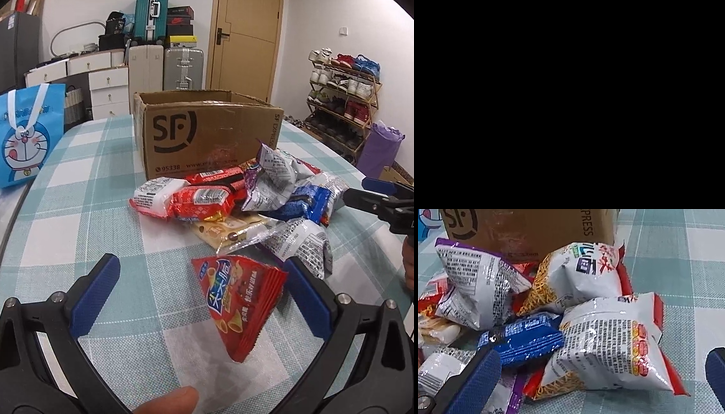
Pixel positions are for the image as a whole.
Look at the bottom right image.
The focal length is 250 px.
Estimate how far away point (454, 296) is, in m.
0.17
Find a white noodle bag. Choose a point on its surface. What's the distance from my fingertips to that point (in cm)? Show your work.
Where the fingertips would meet: pixel (605, 349), depth: about 12.9 cm
White noodle bag: pixel (612, 345), depth: about 12.9 cm
Forward = object depth - fingertip depth = 12.9 - 12.9 = 0.0 cm
Right of the fingertips: about 0.3 cm
Down from the fingertips: about -0.3 cm
Total distance = sqrt(forward^2 + right^2 + down^2) = sqrt(0.0^2 + 0.3^2 + (-0.3)^2) = 0.4 cm
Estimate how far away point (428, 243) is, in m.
0.40
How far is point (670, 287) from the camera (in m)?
0.23
